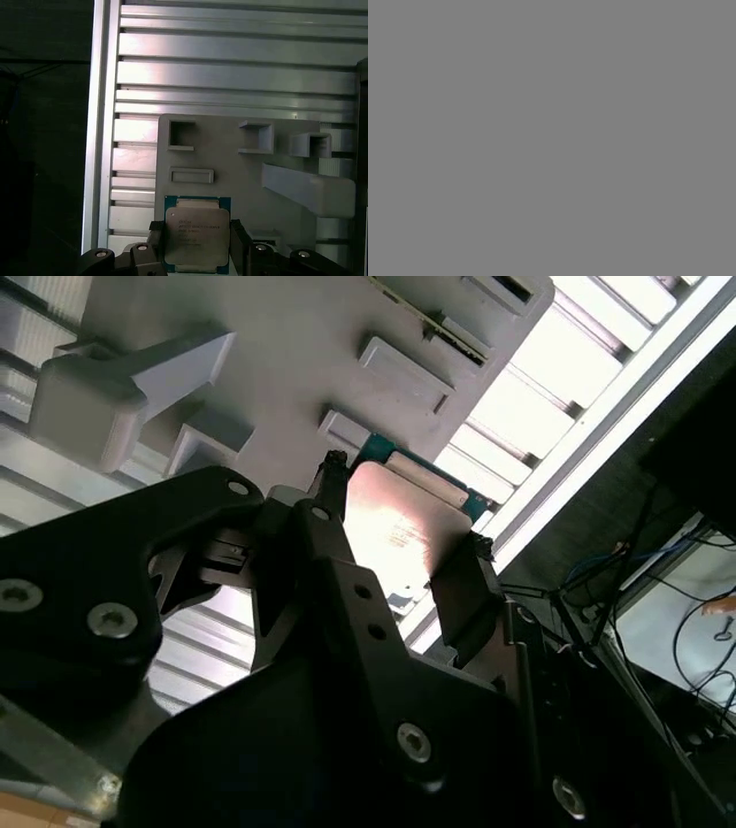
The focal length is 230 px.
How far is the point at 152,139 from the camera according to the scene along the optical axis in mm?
313

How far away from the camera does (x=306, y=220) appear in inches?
11.96

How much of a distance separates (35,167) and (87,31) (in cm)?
75.3

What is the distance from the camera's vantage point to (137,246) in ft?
0.36

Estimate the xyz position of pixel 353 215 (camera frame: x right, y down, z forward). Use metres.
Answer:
(0.125, 0.055, 0.165)

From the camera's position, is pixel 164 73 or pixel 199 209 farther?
pixel 164 73

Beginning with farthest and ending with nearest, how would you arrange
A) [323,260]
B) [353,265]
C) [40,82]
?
[40,82], [353,265], [323,260]

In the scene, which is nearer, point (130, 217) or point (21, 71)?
point (130, 217)

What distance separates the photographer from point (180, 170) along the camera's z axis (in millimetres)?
293

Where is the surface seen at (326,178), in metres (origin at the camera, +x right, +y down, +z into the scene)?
(0.108, 0.028, 0.170)

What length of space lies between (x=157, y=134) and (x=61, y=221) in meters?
1.11

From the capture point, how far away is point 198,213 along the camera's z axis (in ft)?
0.49

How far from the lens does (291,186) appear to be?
0.23 m

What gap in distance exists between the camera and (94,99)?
1.026 feet

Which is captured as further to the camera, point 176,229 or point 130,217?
point 130,217

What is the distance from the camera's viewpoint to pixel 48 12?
3.896 ft

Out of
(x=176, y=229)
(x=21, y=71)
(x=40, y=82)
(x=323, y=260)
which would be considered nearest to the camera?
(x=323, y=260)

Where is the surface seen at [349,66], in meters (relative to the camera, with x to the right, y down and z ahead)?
(0.232, -0.102, 0.313)

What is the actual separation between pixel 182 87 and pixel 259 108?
0.363ft

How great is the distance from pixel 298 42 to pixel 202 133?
0.612 feet

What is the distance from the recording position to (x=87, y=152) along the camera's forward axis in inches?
12.28

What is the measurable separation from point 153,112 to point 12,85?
1.11 metres

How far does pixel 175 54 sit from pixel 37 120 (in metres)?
1.14
